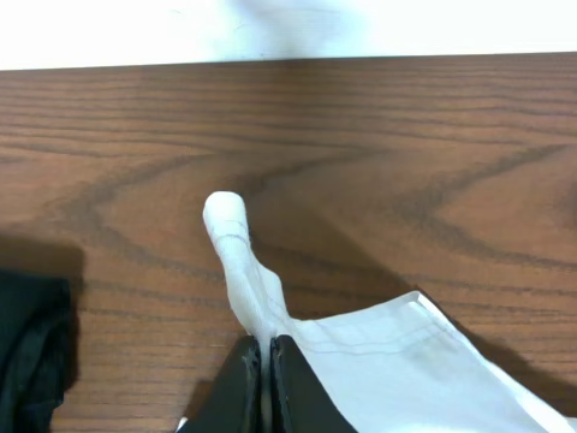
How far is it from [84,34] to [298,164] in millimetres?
153

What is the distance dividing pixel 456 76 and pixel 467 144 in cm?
4.7

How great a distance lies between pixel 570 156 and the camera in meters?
0.243

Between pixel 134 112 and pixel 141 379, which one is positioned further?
pixel 134 112

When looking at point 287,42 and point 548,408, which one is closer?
point 548,408

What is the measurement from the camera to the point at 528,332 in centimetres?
21.7

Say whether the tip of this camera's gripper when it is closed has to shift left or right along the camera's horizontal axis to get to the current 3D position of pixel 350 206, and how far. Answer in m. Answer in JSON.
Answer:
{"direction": "right", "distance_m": 0.042}

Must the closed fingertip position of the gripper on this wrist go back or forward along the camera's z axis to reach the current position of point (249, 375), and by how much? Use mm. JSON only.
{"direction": "back", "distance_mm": 23}

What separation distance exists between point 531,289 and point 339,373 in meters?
0.117

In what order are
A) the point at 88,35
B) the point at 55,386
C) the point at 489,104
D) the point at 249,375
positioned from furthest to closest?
1. the point at 489,104
2. the point at 88,35
3. the point at 55,386
4. the point at 249,375

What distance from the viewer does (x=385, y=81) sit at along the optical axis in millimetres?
252

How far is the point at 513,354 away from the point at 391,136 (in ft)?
0.454

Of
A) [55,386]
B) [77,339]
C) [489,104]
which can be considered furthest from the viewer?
[489,104]

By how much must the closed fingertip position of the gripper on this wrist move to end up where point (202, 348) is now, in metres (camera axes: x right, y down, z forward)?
(-0.040, 0.038, 0.114)

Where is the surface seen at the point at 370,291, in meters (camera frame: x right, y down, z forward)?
(0.045, 0.042, 0.219)

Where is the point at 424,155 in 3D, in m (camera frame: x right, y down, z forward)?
(0.082, -0.037, 0.240)

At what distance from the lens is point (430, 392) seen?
20.6 centimetres

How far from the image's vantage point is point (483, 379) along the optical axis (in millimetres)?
207

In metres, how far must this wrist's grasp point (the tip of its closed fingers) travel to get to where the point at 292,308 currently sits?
0.123

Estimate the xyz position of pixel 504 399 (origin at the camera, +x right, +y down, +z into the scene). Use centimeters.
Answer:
(11.0, 9.4, 20.5)

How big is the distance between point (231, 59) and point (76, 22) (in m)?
0.094

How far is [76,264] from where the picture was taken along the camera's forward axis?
217 millimetres

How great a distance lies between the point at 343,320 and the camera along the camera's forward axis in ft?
0.700

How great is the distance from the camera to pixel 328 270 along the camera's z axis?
0.222 meters

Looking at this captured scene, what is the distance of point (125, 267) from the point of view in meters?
0.217

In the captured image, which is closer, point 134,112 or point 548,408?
point 548,408

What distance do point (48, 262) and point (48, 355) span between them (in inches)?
2.28
